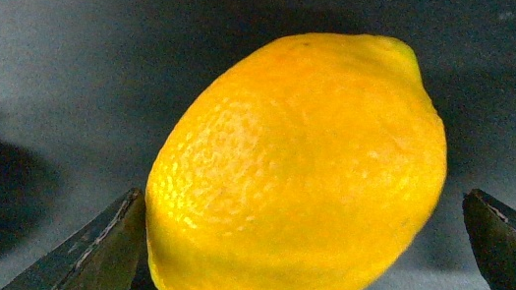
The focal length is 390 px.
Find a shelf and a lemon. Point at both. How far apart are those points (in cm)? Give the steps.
Shelf: pixel (44, 23), depth ≈ 15.5 cm
Lemon: pixel (299, 181), depth ≈ 7.7 cm
Gap across the image ≈ 10.8 cm
Depth gap = 15.5 - 7.7 = 7.8 cm
Distance = √(gap across the image² + depth gap²) = √(10.8² + 7.8²) = 13.3 cm
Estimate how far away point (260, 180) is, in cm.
7.8
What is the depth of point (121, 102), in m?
0.149
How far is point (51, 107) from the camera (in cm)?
15.2
